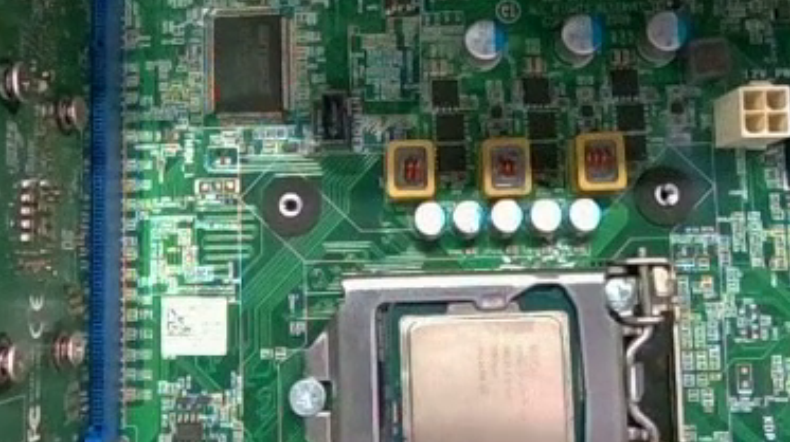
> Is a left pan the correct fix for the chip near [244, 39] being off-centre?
yes
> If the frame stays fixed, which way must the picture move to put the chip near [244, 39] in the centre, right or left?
right
